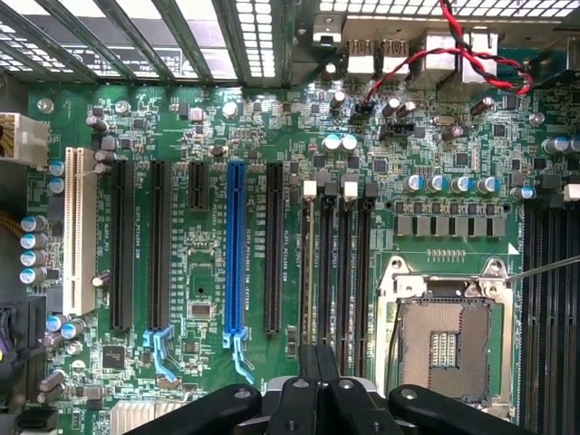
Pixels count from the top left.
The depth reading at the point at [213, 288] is 197 millimetres.
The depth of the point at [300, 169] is 198 millimetres.
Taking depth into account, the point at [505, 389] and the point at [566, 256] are 82 millimetres apart.
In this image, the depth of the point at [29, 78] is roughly 190 millimetres.
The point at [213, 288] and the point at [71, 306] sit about 72 millimetres from each other.
